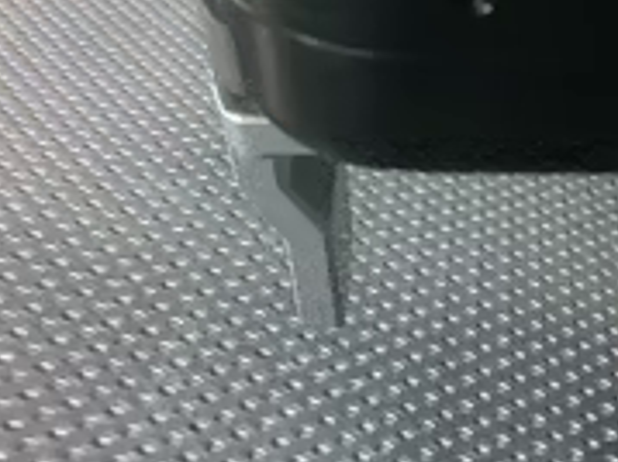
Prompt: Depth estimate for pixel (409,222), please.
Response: Pixel (409,222) appears at a camera distance of 685 mm.

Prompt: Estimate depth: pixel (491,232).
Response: Looking through the camera, pixel (491,232) is about 689 mm away.

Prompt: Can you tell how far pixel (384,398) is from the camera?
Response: The estimated depth of pixel (384,398) from the camera is 548 mm.

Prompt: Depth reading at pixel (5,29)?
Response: In this image, the depth of pixel (5,29) is roughly 811 mm.

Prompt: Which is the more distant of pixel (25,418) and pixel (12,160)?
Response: Measured from the camera, the farther of pixel (25,418) and pixel (12,160) is pixel (12,160).

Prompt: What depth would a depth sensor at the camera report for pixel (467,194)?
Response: The z-distance from the camera to pixel (467,194) is 721 mm.

